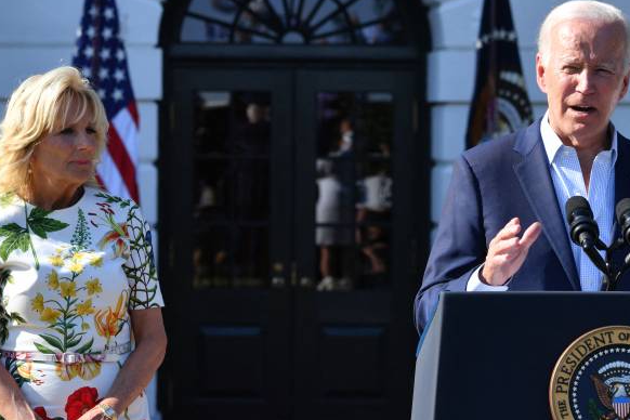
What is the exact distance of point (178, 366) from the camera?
16898 millimetres

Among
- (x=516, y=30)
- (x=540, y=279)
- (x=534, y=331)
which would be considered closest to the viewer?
(x=534, y=331)

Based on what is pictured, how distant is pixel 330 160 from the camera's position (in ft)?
56.0

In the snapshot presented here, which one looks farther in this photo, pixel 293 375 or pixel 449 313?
pixel 293 375

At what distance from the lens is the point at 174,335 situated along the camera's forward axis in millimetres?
16914

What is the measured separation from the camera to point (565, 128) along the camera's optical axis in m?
5.72

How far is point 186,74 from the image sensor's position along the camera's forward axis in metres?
16.9

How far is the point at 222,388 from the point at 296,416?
47cm

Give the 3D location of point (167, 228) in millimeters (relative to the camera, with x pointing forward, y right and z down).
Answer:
(16944, -869, 111)

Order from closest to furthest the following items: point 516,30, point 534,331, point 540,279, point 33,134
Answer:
point 534,331, point 540,279, point 33,134, point 516,30

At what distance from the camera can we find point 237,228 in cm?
1709

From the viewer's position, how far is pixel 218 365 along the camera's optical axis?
17.0 metres

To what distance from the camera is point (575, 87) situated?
220 inches

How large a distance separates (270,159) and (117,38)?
240 cm

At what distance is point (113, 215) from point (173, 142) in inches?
391

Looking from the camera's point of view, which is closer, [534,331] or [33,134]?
[534,331]

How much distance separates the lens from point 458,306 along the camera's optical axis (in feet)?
15.6

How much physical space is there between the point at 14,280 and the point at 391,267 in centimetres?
1054

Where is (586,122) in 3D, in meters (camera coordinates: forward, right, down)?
(5.65, 0.53, -0.17)

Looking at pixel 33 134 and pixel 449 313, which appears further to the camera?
pixel 33 134

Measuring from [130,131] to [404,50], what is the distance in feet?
9.16

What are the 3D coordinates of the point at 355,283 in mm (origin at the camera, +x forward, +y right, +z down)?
(17206, 243, 437)

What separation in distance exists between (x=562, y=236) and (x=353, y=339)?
11.5 meters
